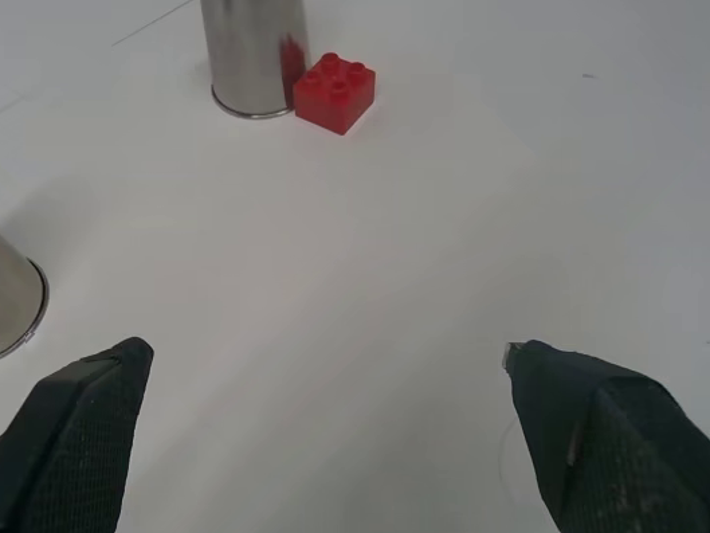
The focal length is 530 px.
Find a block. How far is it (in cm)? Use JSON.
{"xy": [334, 93], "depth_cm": 24.8}
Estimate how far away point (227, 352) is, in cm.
20.5
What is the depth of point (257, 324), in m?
0.210
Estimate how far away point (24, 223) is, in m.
0.250
